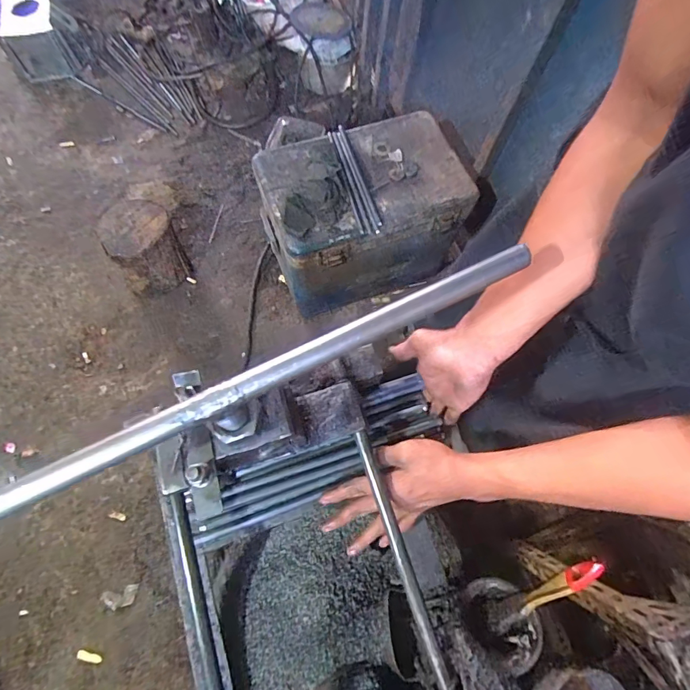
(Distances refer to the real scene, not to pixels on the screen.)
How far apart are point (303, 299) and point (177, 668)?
94.4 centimetres

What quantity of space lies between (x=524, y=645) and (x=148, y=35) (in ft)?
7.152

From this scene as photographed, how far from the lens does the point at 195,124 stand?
158.2 cm

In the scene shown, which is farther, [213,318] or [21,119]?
[21,119]

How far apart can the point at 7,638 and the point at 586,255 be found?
1.412m

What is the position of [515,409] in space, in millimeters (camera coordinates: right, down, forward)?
(312, 118, 768)

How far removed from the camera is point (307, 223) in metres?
0.964

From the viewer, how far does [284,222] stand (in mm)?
958

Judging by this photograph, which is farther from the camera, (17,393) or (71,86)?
(71,86)

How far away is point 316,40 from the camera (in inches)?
56.93

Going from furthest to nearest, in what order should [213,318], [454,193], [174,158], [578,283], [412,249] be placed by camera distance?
[174,158] > [213,318] > [412,249] > [454,193] > [578,283]

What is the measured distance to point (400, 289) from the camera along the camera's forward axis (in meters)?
1.358

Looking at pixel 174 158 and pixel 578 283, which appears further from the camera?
pixel 174 158

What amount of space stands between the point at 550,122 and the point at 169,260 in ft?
3.398

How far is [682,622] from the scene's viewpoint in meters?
0.571

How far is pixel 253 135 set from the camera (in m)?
1.577

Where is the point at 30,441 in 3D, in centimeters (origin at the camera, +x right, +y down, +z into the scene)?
(-86.4, 26.5, 115.4)

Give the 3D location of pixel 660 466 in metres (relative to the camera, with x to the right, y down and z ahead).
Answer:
(0.241, 0.093, 0.321)

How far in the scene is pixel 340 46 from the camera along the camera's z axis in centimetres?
150.2

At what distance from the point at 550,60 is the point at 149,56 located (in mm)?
1548

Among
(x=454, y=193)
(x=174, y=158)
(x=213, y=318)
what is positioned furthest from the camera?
(x=174, y=158)

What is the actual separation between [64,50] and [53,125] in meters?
0.330

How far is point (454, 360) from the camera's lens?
1.492 ft
